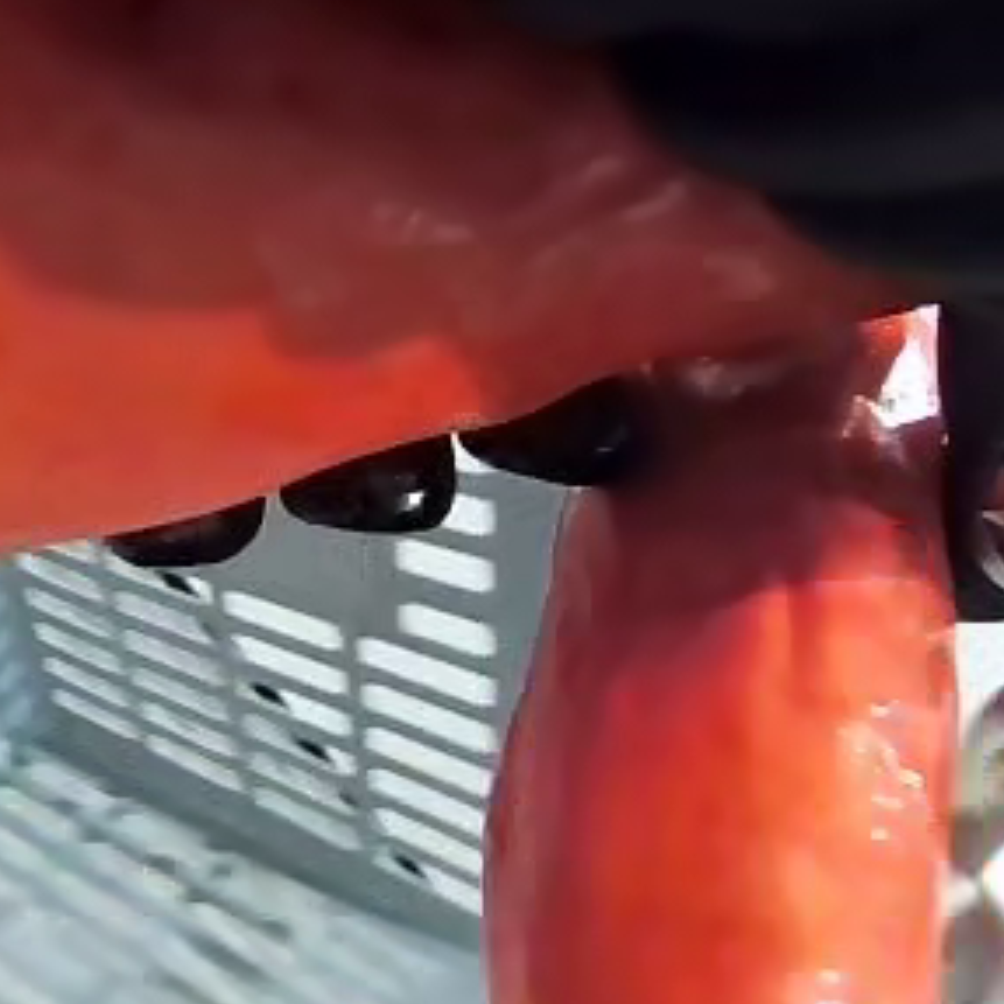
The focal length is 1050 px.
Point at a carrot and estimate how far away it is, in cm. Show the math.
Pixel: (711, 865)
Endpoints: (498, 788), (942, 788)
Size in pixels = 942 - 498 = 444 px
Actual size ≈ 4.1 cm
Distance = focal length * actual size / size in pixels = 1050 * 4.1 / 444 = 9.7 cm
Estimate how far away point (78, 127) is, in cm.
6.2
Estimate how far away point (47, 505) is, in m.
0.076
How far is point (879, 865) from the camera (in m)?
0.092
